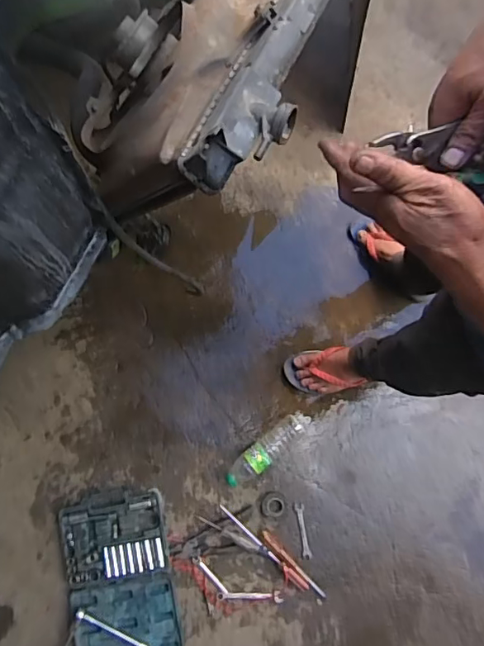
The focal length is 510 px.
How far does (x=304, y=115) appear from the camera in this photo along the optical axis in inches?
56.55

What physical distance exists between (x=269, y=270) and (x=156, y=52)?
0.815 metres

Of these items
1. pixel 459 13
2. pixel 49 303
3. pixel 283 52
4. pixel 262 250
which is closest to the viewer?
pixel 283 52

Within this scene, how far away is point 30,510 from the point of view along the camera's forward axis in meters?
1.188

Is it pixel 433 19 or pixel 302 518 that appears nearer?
pixel 302 518

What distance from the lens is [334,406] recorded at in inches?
50.49

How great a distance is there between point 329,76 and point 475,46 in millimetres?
1143

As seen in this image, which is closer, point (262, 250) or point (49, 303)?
point (49, 303)

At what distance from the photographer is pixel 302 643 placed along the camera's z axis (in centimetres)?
120.2

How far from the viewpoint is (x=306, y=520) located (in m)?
1.245

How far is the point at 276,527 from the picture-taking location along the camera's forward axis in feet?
4.005

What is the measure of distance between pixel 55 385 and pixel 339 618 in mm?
841

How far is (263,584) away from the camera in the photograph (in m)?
1.189

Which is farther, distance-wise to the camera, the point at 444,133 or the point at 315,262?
the point at 315,262

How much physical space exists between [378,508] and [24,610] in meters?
0.841

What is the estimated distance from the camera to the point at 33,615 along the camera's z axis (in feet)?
3.742

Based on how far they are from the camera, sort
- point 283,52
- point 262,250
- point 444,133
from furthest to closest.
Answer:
point 262,250, point 283,52, point 444,133

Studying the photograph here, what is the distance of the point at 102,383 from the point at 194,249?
0.420 metres

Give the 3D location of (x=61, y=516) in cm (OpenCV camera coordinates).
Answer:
(-42.9, 45.1, 118.6)

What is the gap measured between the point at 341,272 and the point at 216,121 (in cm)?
94.2

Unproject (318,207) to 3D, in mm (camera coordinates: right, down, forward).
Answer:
(197, -312, 1364)

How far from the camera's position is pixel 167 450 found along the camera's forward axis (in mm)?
1236

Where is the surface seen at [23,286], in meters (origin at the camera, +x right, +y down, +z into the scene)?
(-0.252, -0.044, 0.562)
